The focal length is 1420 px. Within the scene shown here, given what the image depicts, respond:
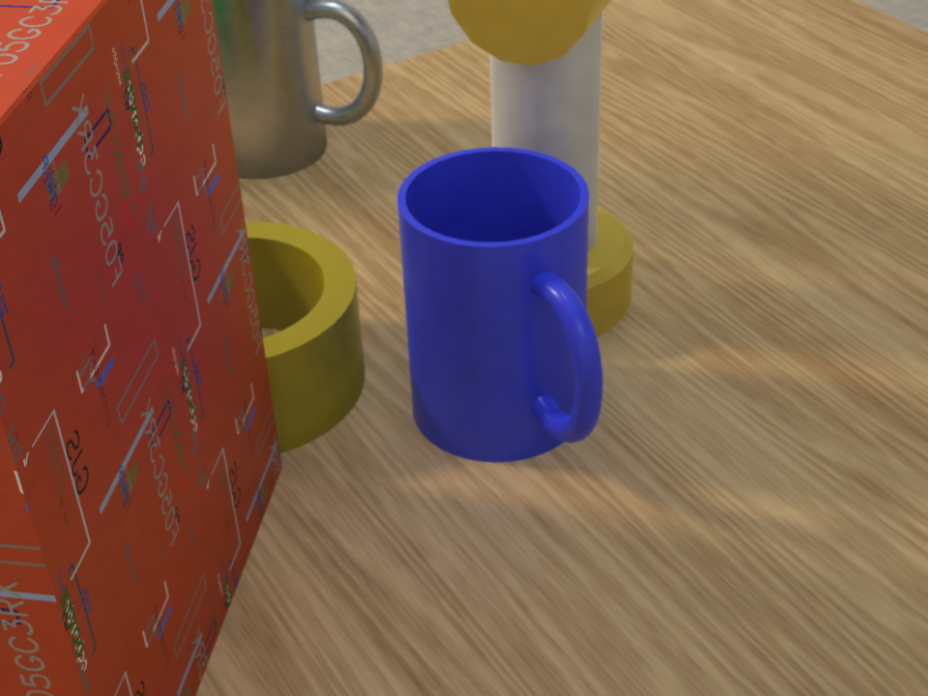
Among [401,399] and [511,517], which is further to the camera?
[401,399]

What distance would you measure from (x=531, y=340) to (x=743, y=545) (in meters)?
0.107

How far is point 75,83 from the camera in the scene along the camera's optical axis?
34.4 centimetres

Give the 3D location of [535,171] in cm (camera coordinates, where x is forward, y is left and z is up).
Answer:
(54.7, -2.7, 6.8)

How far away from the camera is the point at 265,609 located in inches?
19.56

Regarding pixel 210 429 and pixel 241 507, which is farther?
pixel 241 507

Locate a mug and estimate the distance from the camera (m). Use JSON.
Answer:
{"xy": [499, 304], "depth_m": 0.508}

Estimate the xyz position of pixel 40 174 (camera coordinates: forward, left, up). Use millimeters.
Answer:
(328, 98, 40)

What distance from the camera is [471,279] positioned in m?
0.503

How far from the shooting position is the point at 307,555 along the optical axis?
1.697 feet

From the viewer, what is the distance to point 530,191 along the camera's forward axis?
1.816 feet

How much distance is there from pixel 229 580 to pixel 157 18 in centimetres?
20.1

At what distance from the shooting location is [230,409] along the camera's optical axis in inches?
19.03

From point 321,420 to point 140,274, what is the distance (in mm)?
182

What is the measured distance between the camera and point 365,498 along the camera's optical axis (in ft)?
1.772

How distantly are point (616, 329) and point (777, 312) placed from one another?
7.3 centimetres

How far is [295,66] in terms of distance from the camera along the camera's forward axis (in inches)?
27.86

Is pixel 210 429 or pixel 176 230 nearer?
pixel 176 230
